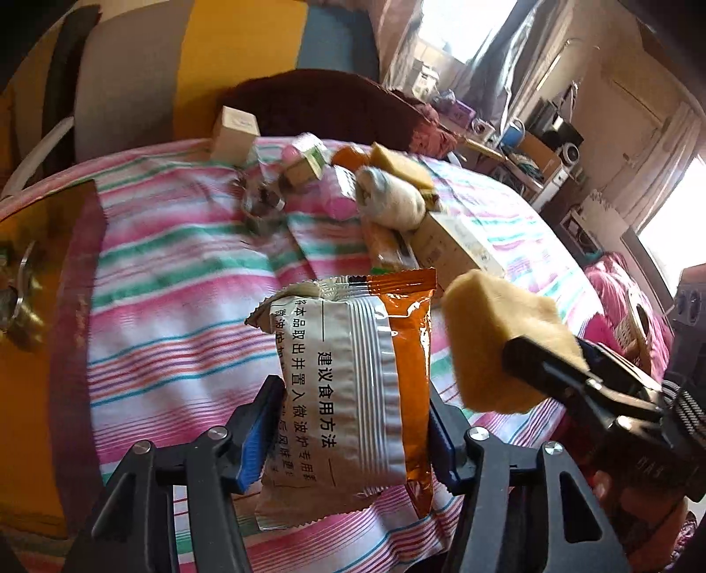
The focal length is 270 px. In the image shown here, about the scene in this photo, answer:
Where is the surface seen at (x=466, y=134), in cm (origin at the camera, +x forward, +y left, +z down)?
(105.6, -59.3, -86.8)

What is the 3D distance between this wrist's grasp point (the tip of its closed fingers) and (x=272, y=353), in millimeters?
66

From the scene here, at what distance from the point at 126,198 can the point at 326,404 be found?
30.2 centimetres

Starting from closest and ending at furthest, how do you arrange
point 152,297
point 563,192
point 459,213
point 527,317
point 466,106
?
point 527,317 → point 152,297 → point 459,213 → point 466,106 → point 563,192

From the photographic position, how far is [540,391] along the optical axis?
10.7cm

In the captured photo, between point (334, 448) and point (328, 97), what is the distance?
2.398 feet

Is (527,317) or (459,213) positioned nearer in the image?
(527,317)

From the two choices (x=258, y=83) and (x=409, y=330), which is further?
(x=258, y=83)

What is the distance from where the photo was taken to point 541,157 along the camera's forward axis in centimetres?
152.0

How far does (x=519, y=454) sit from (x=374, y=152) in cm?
35.4

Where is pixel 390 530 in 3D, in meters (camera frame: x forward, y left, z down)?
(0.131, -0.028, 0.146)

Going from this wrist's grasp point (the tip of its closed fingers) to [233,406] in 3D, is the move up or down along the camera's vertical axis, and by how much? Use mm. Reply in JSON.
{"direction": "down", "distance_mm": 25}

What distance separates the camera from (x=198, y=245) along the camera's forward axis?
0.20 m

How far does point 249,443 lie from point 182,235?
0.653ft

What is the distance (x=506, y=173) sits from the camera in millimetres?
1490

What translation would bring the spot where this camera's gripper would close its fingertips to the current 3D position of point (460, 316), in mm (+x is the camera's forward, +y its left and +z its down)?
(18, -66, -29)

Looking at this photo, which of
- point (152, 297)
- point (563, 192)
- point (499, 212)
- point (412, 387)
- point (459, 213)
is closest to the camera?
point (412, 387)

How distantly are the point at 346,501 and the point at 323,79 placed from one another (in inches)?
30.62

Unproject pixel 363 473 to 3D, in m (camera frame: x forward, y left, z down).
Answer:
(0.078, -0.005, 0.056)

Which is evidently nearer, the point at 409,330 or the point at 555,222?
the point at 409,330

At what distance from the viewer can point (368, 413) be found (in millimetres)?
84

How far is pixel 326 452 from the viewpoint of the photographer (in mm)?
82

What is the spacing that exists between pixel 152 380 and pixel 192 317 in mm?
53

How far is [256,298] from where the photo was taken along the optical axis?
7.64 inches

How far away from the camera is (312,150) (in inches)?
10.45

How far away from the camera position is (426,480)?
85 mm

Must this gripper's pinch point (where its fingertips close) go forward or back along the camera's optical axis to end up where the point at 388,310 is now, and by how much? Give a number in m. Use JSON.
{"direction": "back", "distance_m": 0.027}
